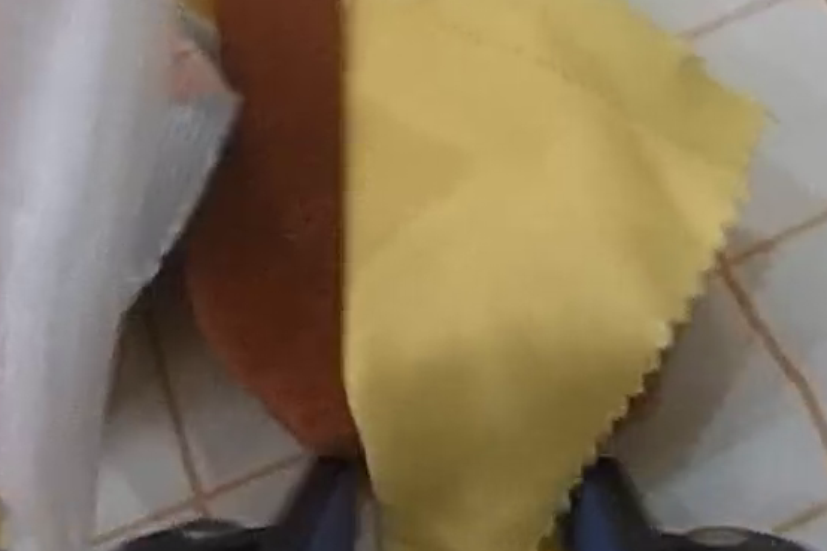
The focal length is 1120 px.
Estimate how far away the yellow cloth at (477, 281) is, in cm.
15.1
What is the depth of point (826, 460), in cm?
16.2
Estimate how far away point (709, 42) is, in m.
0.21
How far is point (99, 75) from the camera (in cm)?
12.4
